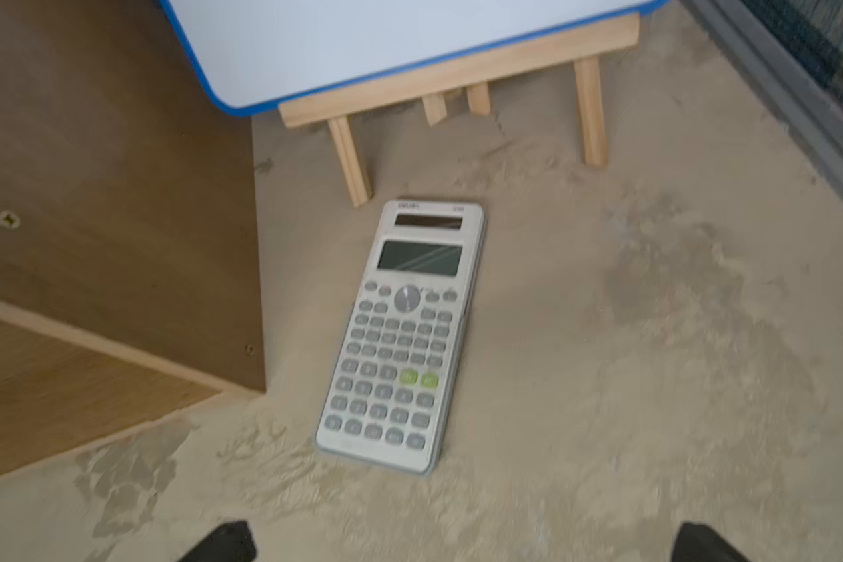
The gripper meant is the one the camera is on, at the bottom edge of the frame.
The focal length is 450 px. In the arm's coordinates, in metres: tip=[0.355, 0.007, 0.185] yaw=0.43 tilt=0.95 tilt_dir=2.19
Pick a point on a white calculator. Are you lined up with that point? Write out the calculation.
White calculator: pixel (404, 338)
Going straight down, the gripper lands at: (541, 548)
Gap right in the image: about -0.080 m
Gap up in the image: about 0.113 m
Image right, in the arm's axes = (cos(yaw), sin(yaw)) = (cos(0.43), sin(0.43)) = (0.909, 0.417)
Image up, in the arm's axes = (-sin(yaw), cos(yaw)) = (-0.417, 0.909)
Move = gap right * image right + gap up * image up = -0.080 * (0.909, 0.417) + 0.113 * (-0.417, 0.909) = (-0.120, 0.069) m
Goal = tip + move = (0.355, 0.007) + (-0.120, 0.069) = (0.235, 0.076) m
Distance to move = sqrt((-0.120)^2 + 0.069^2) = 0.138 m
Lined up (within 0.02 m)? 0.138 >= 0.02, so no
